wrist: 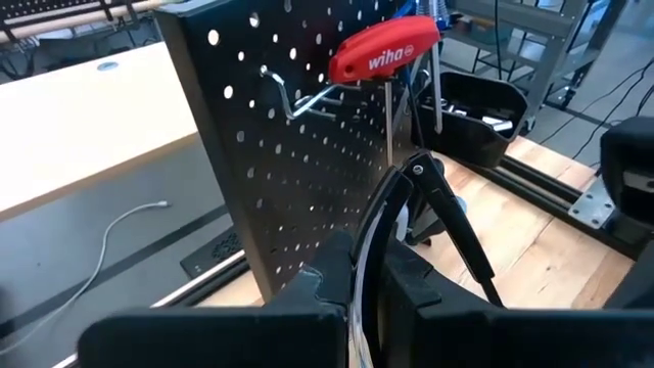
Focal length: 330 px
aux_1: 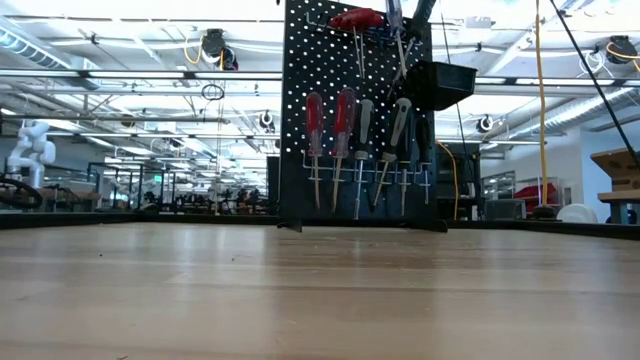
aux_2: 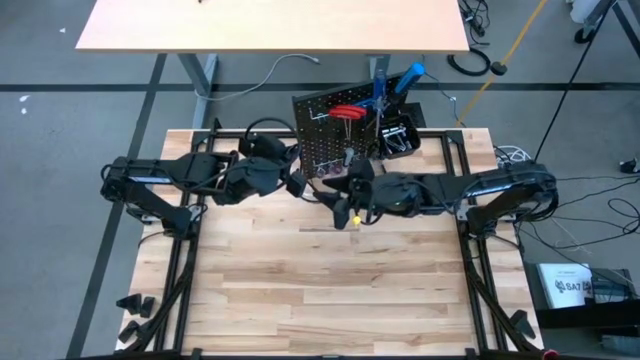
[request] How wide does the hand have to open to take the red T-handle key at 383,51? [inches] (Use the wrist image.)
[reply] Somewhere near 1.3 inches.
